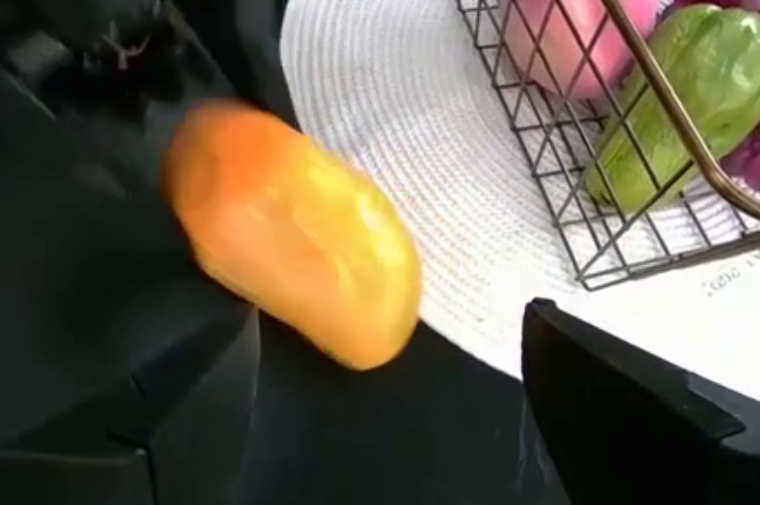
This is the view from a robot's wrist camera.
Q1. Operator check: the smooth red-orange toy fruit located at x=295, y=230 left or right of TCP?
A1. Left.

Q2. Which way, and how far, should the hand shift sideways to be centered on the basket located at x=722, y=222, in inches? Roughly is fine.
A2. Right 7in.

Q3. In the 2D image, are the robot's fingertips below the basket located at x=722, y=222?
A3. Yes.

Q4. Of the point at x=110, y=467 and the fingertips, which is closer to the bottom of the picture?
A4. The point at x=110, y=467.

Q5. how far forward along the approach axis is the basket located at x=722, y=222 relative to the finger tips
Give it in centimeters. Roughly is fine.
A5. Roughly 18cm.

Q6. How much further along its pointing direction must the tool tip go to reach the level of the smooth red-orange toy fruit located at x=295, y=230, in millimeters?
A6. Roughly 94mm.

